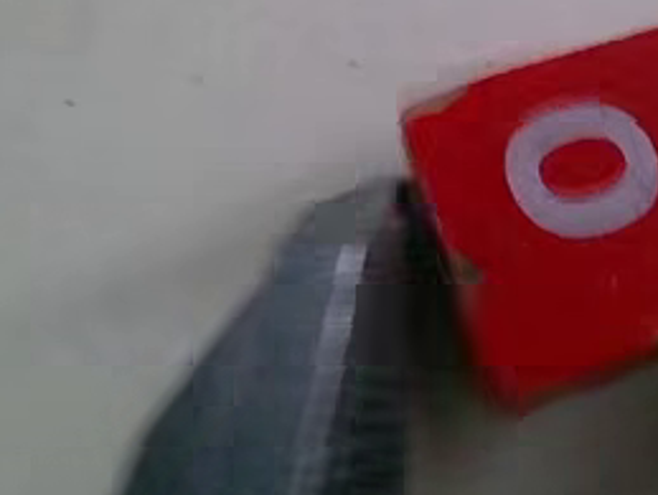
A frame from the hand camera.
The actual distance between the point at column 321, row 354 and the point at column 161, row 29 is close to 2.6 inches.
The actual distance between the point at column 39, row 250 and the point at column 90, row 52 is close to 1.0 inches.
Looking through the camera, the point at column 636, row 303 is about 3.5 inches away.
The distance between the lens and the point at column 90, row 52 is 5.0 inches.
In the real scene, the point at column 636, row 303 and the point at column 544, row 300 are separated by 0.3 inches, point to point.
